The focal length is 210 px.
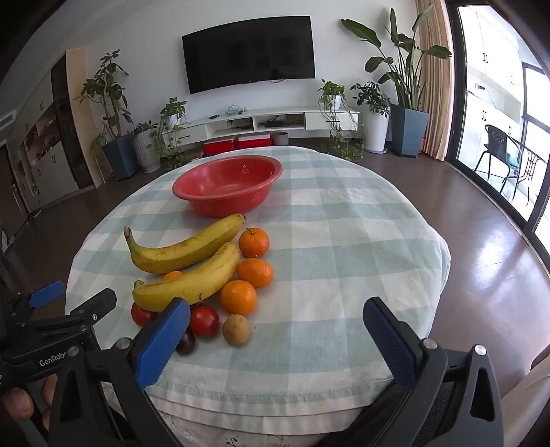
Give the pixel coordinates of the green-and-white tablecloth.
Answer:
[344, 248]

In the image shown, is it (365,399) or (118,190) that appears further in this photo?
(118,190)

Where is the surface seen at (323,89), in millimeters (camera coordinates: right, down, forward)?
(458, -1423, 1605)

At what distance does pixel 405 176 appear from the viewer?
4.857ft

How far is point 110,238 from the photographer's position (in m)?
0.326

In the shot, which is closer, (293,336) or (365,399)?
(365,399)

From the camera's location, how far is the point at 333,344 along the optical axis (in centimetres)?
16.8

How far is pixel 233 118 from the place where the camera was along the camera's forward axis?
5.778 feet

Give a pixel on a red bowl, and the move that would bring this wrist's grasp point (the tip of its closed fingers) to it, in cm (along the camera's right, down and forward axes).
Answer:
[227, 186], offset (-10.1, -14.6, 29.0)

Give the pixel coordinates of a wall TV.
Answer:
[249,52]

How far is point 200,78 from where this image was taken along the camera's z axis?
1660 mm

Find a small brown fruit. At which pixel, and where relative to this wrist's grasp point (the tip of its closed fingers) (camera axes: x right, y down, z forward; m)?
(236, 329), offset (-0.035, 0.042, 0.039)

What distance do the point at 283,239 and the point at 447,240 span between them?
1154mm

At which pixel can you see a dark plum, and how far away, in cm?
(186, 344), 16.1 cm

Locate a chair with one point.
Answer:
(505,155)

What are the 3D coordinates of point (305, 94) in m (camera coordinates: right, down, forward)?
(0.317, -1.536, 1.844)

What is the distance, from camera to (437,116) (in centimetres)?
148.0

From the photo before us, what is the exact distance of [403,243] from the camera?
25.3cm

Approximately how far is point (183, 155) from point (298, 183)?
2.085 meters

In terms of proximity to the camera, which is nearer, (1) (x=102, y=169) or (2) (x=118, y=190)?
(2) (x=118, y=190)

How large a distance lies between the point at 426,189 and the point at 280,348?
172.0cm

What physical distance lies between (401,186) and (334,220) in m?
1.406

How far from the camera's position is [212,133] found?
200.1cm
